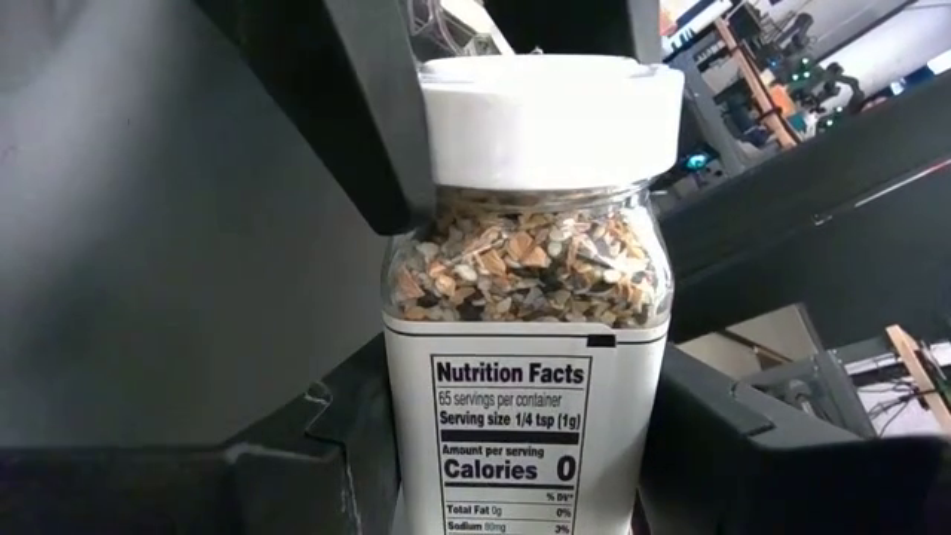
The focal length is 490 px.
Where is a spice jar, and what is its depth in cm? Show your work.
Position in the image: (529, 281)
Endpoints: (382, 289), (670, 303)
Size in the image = √((670 - 382)² + (303 - 289)²) = 288 px
Actual size ≈ 4.2 cm
Distance from the camera = focal length · actual size / size in the image = 490 · 4.2 / 288 = 7.1 cm
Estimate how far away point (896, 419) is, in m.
2.494
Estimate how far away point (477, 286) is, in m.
0.067
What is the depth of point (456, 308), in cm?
6.8
